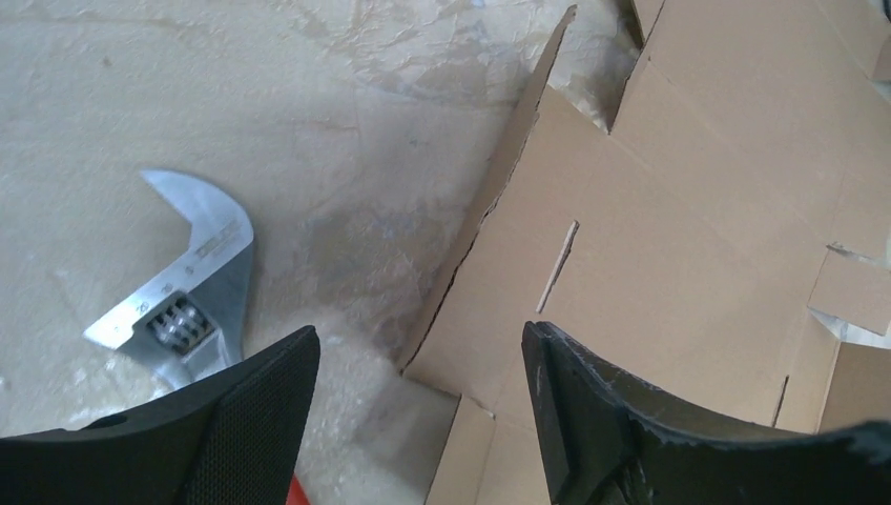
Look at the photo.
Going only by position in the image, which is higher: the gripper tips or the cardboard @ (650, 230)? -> The cardboard @ (650, 230).
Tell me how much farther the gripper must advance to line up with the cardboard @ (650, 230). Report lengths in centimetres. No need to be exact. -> 13
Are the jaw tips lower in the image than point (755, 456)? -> No.
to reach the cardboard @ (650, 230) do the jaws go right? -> Yes.
